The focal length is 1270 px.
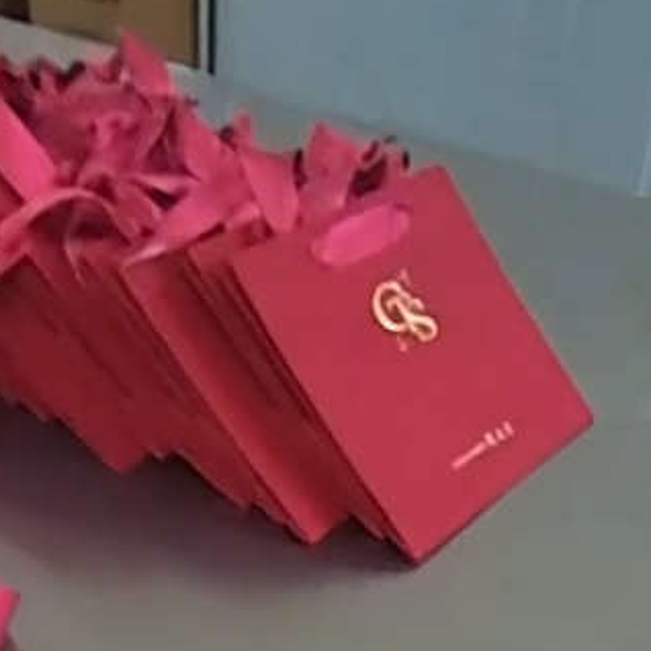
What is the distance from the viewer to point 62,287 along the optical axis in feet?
1.78

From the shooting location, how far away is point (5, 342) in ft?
1.83

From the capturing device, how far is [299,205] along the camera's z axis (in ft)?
1.70

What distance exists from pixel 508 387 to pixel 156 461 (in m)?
0.16

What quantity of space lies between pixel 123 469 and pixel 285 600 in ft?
0.29

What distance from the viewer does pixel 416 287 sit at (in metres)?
0.55

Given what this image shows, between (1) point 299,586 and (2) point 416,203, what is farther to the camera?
(2) point 416,203

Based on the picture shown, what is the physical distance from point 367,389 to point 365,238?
0.222 ft

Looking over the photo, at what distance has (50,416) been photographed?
1.802 feet

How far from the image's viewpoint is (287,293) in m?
0.52

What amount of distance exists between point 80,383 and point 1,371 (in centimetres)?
4.6

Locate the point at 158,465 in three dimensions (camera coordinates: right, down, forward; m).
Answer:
(-0.069, 0.058, 0.528)

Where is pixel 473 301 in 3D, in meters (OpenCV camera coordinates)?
(0.066, -0.010, 0.565)

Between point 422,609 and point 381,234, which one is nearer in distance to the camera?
point 422,609

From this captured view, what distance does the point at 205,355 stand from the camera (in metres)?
0.51

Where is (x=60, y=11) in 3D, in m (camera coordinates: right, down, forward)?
(-0.531, -0.630, 2.613)

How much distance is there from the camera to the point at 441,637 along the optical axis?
19.90 inches

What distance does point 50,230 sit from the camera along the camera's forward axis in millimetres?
547

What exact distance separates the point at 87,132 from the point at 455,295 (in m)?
0.18

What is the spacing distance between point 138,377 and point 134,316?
0.03 meters
